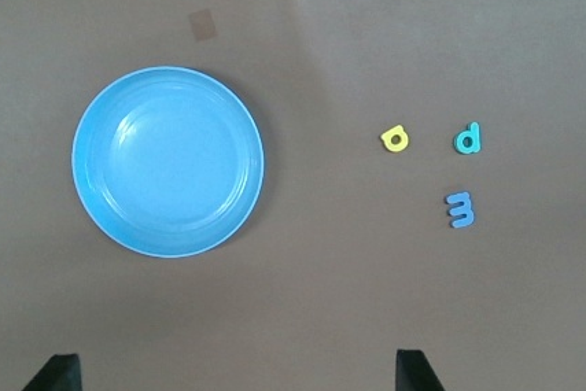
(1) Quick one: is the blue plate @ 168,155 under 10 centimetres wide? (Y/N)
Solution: N
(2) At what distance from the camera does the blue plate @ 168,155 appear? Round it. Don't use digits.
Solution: fifty-six centimetres
